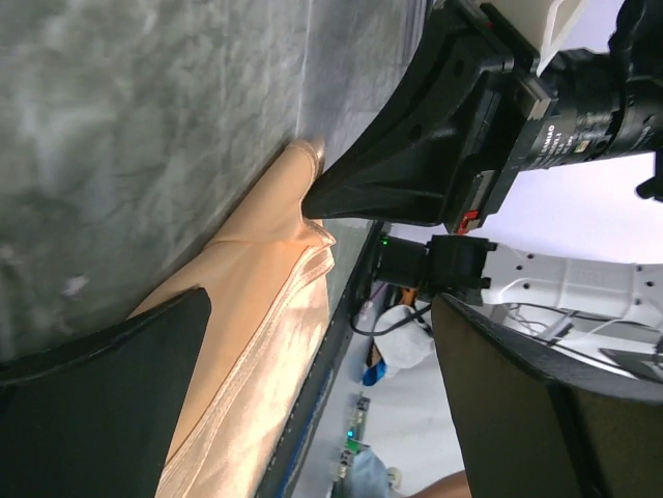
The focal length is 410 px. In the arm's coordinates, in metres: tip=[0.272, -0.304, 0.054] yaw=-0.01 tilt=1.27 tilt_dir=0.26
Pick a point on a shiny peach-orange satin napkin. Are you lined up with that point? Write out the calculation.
Shiny peach-orange satin napkin: pixel (261, 270)
Where the gripper would land, going straight down: (219, 277)
Gap right in the picture ≈ 0.032 m
Gap up in the picture ≈ -0.021 m
Picture right, in the arm's axes = (cos(yaw), sin(yaw)) = (cos(-0.01), sin(-0.01)) = (1.000, -0.010)
Picture up, in the arm's axes = (-sin(yaw), cos(yaw)) = (0.010, 1.000)
Move = gap right × picture right + gap up × picture up = 0.032 × (1.000, -0.010) + (-0.021) × (0.010, 1.000) = (0.032, -0.021) m
Target = tip + move = (0.272, -0.304) + (0.032, -0.021) = (0.304, -0.325) m
Length of the move = √(0.032² + (-0.021)²) = 0.038 m
Lined up (within 0.02 m)? 0.038 ≥ 0.02, so no
